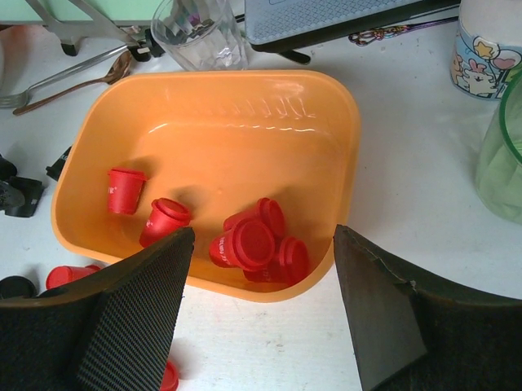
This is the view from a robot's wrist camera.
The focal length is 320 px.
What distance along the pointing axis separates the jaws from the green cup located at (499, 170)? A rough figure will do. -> 41 millimeters
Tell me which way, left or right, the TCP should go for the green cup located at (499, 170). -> right
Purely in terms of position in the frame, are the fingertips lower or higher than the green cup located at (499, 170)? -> lower
